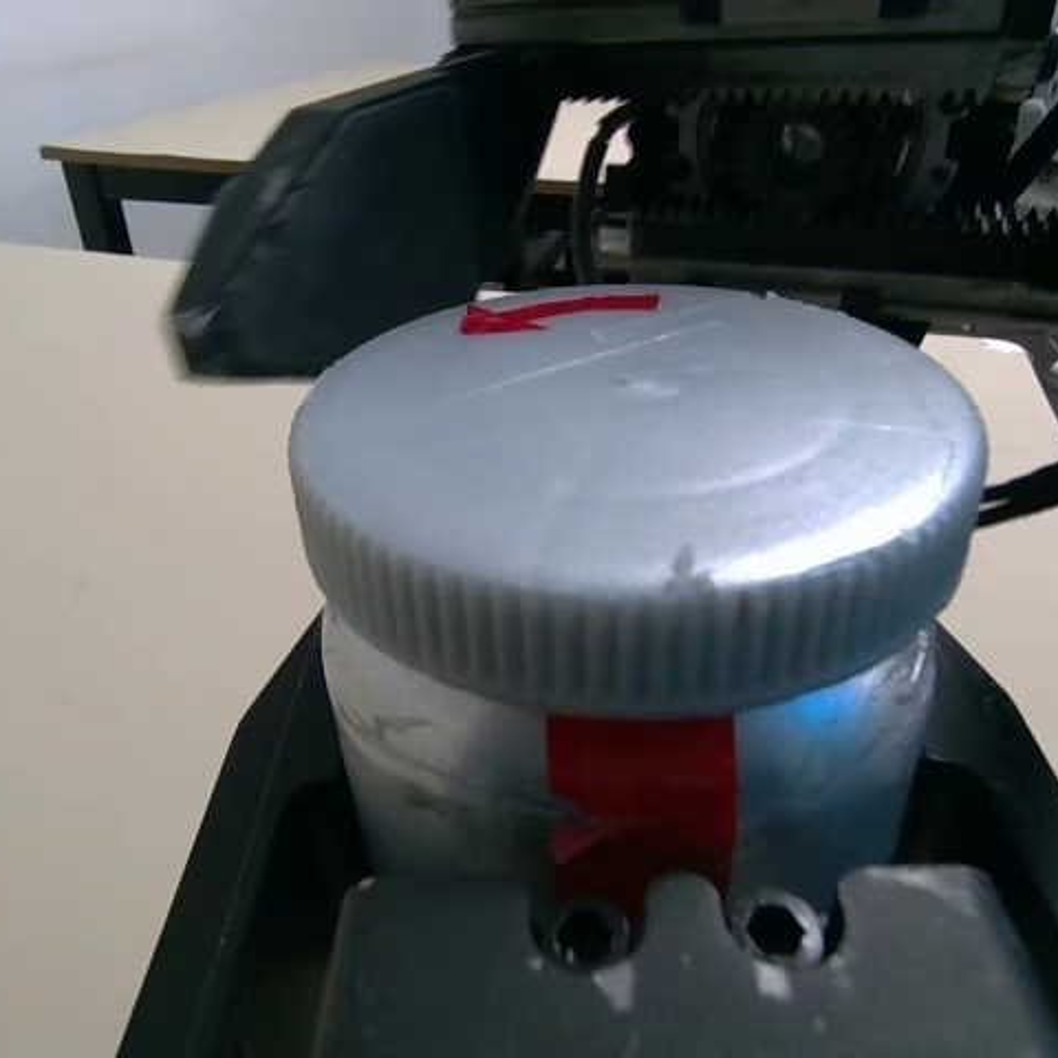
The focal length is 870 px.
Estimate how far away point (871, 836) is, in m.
0.078
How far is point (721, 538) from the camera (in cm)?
6.3
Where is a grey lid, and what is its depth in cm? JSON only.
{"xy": [697, 505], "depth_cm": 6.6}
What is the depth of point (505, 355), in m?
0.089
